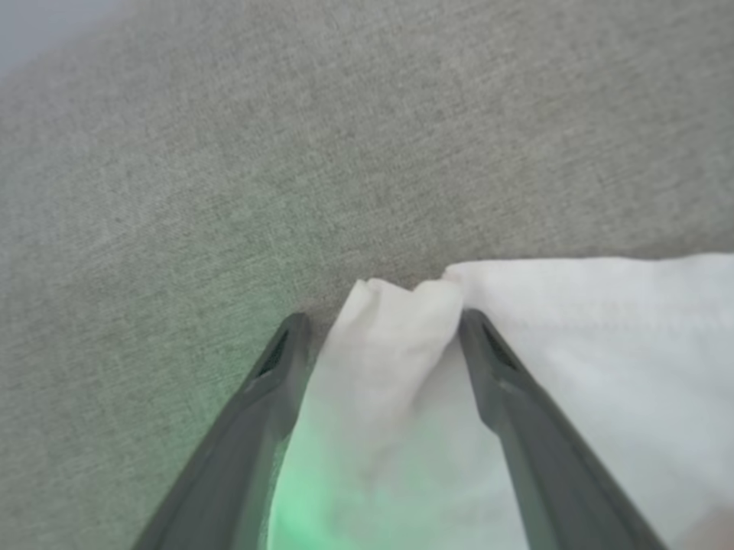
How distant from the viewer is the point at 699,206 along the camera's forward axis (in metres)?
0.105

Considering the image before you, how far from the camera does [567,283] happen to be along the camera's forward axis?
104 mm

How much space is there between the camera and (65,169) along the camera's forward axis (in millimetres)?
130

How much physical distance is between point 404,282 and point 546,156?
0.058m

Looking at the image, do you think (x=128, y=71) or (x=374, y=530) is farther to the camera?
(x=128, y=71)

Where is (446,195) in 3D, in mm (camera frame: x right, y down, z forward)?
(24, -25, 113)

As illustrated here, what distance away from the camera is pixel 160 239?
0.124 m

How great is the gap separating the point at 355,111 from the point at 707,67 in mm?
115

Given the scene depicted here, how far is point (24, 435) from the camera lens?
0.127 m

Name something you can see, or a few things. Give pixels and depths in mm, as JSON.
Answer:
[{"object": "white sleeve", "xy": [589, 343], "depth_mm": 103}]

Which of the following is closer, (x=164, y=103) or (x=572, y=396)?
(x=572, y=396)

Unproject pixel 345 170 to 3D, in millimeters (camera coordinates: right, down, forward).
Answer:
(-7, -33, 118)

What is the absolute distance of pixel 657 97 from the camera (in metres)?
0.108

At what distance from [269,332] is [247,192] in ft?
0.149

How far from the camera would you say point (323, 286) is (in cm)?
11.7

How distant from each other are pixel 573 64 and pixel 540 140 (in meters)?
0.028

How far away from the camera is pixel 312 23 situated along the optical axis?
0.404 feet
